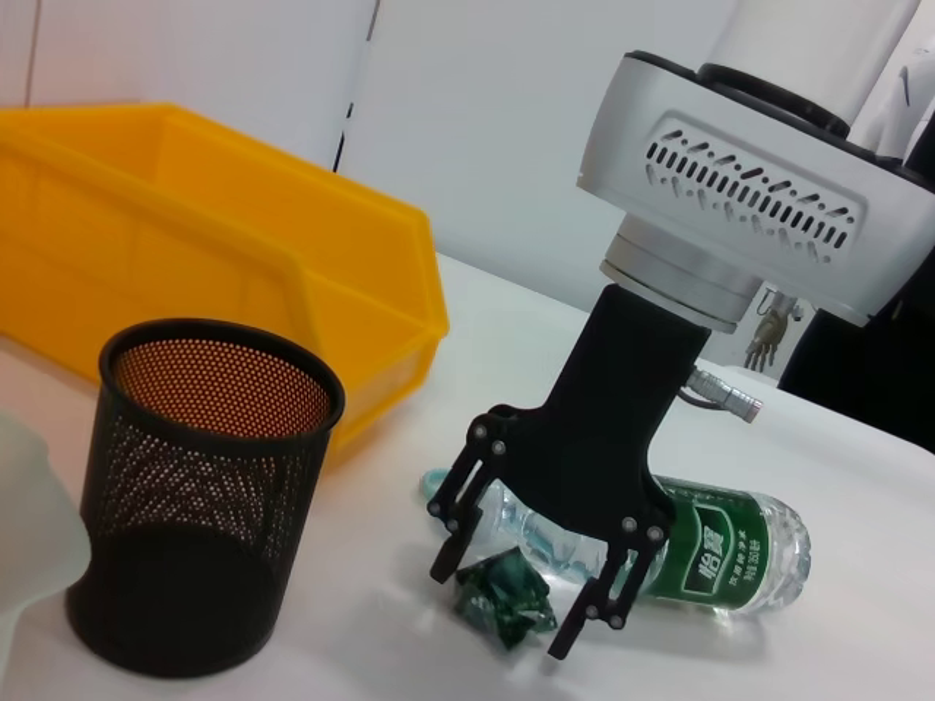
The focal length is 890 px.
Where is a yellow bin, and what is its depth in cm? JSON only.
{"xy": [143, 212], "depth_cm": 41.2}
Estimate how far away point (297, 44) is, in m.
0.701
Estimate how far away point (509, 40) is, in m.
0.788
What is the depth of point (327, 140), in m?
0.833
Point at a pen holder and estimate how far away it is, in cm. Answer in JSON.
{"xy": [219, 415], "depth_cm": 35.5}
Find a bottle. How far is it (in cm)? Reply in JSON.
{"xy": [735, 555], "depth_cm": 42.0}
